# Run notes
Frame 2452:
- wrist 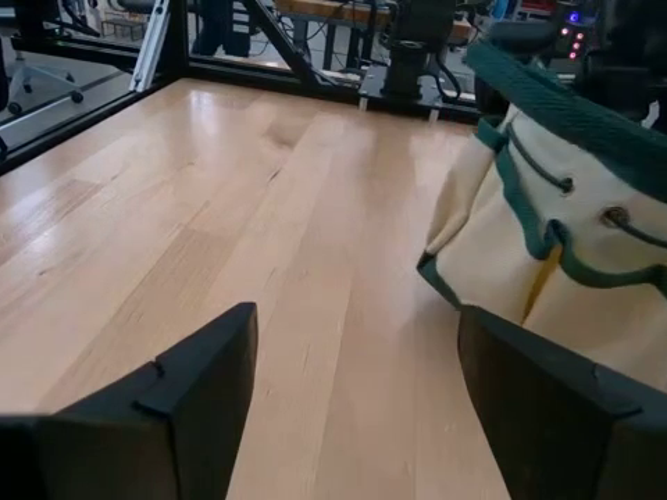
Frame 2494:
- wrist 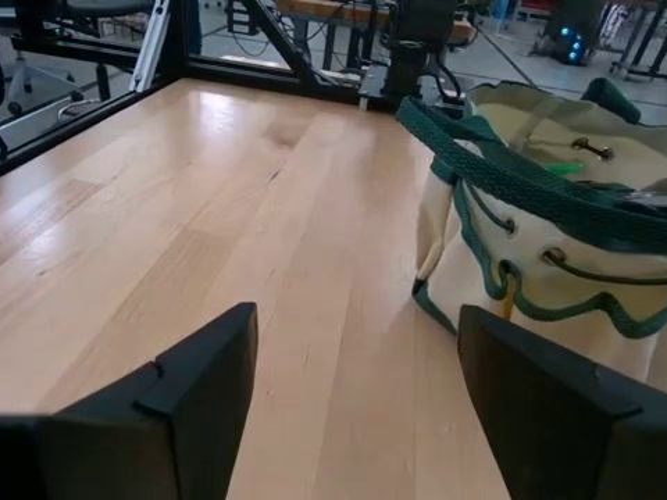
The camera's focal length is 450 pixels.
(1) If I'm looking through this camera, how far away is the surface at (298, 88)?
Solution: 68cm
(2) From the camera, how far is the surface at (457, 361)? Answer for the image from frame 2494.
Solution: 28cm
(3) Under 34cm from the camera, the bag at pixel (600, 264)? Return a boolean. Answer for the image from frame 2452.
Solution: true
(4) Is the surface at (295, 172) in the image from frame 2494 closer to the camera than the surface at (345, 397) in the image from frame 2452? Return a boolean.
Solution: false
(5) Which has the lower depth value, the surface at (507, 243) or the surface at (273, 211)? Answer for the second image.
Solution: the surface at (507, 243)
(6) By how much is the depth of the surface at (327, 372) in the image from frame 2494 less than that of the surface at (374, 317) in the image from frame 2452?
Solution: 4cm
